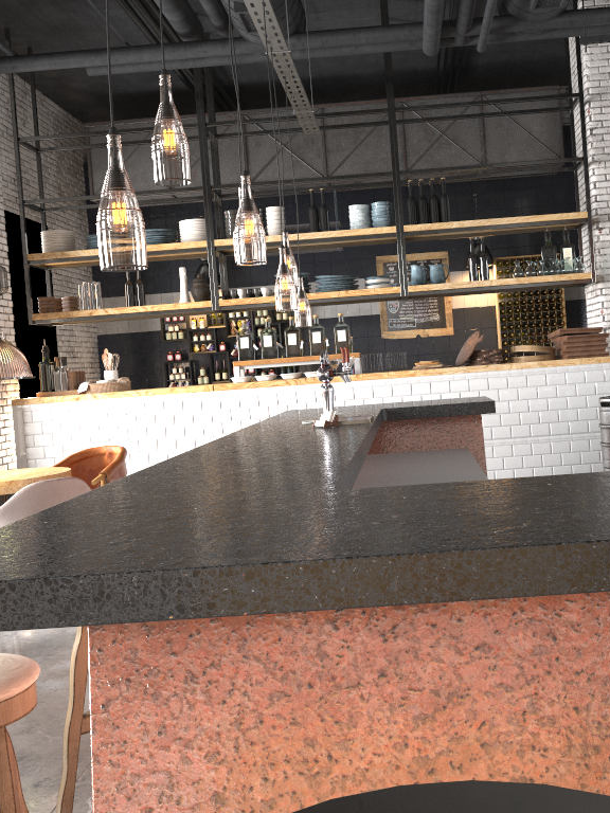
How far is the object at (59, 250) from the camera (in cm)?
969.7
